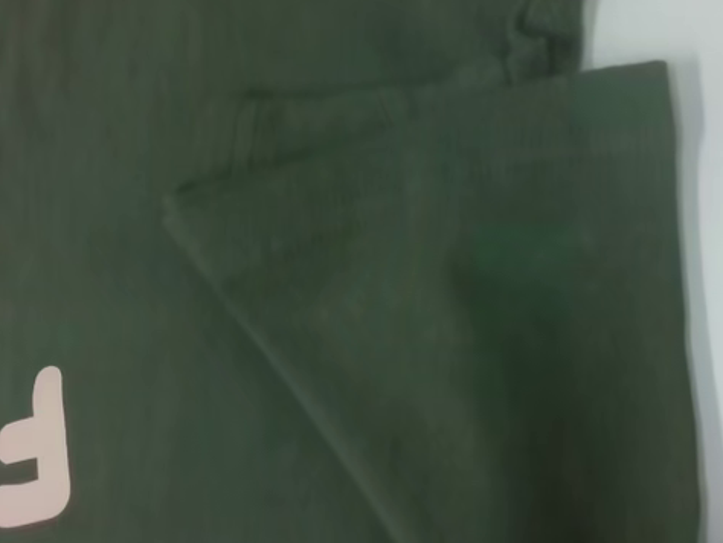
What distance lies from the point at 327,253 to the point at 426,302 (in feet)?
0.11

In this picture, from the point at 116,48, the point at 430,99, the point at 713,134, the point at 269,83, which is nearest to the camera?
the point at 713,134

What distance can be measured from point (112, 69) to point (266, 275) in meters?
0.10

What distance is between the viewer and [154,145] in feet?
0.93

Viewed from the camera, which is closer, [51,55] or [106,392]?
[106,392]

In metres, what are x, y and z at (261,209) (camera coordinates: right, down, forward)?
(-0.026, -0.016, 0.242)

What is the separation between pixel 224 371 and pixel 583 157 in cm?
11.2

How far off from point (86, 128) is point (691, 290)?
19.6cm

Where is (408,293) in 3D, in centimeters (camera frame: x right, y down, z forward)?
(1.1, 0.5, 21.5)

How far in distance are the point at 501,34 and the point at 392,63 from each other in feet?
0.10

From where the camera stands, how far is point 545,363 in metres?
0.20

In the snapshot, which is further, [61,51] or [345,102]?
[61,51]

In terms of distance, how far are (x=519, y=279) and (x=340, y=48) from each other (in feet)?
0.29

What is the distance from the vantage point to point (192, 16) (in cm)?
28.7

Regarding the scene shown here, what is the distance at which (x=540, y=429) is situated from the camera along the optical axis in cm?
20.0

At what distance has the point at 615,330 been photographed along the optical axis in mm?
199

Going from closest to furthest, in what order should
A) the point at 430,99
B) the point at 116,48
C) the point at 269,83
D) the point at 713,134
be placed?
the point at 713,134, the point at 430,99, the point at 269,83, the point at 116,48

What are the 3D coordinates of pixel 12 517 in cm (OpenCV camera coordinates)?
(-10.7, 7.6, 28.7)

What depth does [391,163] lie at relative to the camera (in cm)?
22.5

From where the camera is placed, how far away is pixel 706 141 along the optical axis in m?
0.20

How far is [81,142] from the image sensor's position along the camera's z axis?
0.30 meters

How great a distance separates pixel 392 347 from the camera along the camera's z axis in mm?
215

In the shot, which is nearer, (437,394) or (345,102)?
(437,394)
